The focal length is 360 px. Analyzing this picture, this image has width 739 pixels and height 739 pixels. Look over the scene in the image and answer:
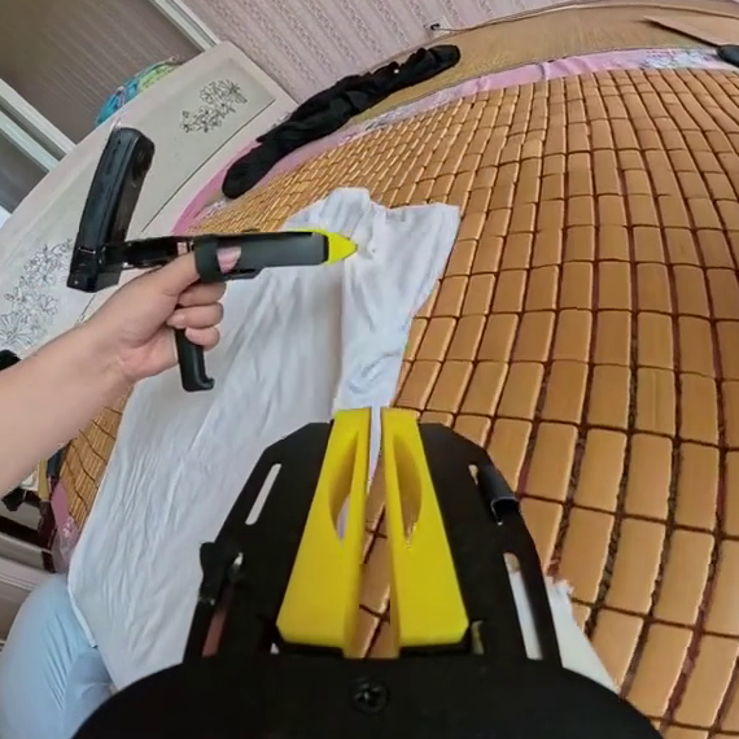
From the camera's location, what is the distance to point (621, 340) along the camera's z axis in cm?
16.6

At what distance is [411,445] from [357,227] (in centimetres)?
32.2

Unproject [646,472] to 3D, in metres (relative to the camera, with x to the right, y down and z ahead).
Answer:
(0.120, 0.041, 0.126)

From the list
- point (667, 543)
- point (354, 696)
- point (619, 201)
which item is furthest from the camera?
point (619, 201)

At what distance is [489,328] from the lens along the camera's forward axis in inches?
8.61

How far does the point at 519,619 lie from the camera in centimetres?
5.2

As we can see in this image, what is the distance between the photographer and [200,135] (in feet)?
3.950

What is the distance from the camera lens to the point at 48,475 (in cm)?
59.1

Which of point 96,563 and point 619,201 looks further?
point 96,563

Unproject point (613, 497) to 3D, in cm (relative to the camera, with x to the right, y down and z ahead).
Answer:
(10.6, 5.2, 12.9)

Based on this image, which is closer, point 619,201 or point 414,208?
point 619,201

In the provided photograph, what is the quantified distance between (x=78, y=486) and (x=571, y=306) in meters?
0.726

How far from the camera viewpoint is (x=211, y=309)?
233mm

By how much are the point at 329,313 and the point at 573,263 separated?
201 mm

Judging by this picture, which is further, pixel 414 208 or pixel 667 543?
pixel 414 208

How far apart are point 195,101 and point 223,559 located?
1728 mm

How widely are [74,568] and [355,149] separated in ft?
2.576

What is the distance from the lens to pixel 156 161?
109.8cm

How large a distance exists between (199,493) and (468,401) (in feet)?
0.783

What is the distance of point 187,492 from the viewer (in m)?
0.293

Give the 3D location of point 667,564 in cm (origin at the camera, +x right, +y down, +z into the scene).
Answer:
(12.0, 7.4, 10.2)

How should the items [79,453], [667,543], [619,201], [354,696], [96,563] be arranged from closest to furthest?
[354,696] < [667,543] < [619,201] < [96,563] < [79,453]

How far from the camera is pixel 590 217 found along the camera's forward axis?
0.221 meters
